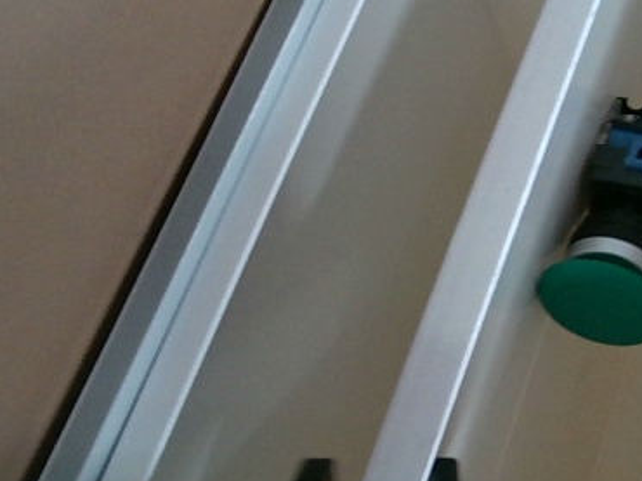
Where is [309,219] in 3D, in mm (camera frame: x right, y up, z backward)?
(-3, 6, -188)

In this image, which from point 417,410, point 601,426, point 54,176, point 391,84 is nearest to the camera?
point 417,410

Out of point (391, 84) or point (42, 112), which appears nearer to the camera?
point (42, 112)

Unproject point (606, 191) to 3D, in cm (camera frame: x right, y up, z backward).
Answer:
(7.9, 1.3, -17.7)

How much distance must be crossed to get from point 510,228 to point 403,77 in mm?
87

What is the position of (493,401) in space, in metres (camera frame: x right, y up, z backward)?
(0.046, -0.043, -0.173)

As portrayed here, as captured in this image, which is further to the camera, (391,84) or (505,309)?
(391,84)

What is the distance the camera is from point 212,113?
0.182m

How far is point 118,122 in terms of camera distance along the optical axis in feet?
0.522

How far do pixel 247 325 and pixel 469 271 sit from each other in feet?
0.207

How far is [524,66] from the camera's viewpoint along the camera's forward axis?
0.493 ft

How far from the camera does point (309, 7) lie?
0.580 feet

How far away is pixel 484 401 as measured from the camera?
0.162m

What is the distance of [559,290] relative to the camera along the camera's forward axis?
0.579 ft

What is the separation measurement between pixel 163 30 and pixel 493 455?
0.504ft

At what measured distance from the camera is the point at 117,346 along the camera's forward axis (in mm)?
156

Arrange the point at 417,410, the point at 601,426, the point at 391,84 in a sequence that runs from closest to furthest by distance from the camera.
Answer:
1. the point at 417,410
2. the point at 391,84
3. the point at 601,426

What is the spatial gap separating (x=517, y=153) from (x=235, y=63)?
8.2 centimetres

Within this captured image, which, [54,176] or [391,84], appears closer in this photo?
[54,176]

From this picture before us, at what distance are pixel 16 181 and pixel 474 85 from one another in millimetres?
168

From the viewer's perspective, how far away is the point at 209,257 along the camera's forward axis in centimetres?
15.9

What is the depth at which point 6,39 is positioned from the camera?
13.4 centimetres

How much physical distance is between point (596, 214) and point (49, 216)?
13.4cm
